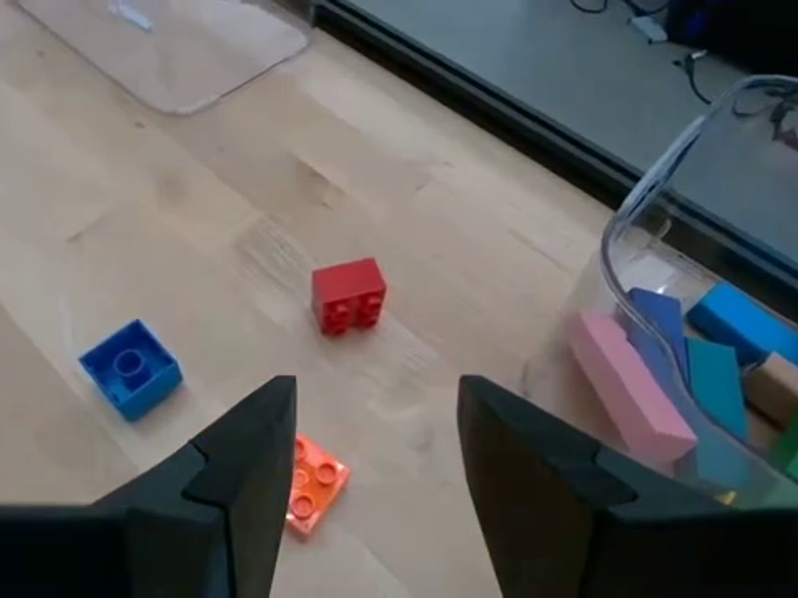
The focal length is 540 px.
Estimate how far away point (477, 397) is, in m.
0.09
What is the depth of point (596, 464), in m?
0.07
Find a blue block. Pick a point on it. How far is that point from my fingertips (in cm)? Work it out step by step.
Where the fingertips would meet: pixel (378, 393), depth ~ 10.9 cm
Blue block: pixel (132, 366), depth ~ 24.8 cm
Forward = object depth - fingertip depth = 24.8 - 10.9 = 13.9 cm
Right of the fingertips ~ -10.0 cm
Down from the fingertips ~ 1.1 cm
Distance = sqrt(forward**2 + right**2 + down**2) = sqrt(13.9**2 + (-10.0)**2 + 1.1**2) = 17.2 cm
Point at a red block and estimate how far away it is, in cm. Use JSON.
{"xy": [348, 296], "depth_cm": 25.5}
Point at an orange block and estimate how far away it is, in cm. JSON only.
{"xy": [311, 484], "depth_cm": 22.0}
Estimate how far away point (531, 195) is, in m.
0.34
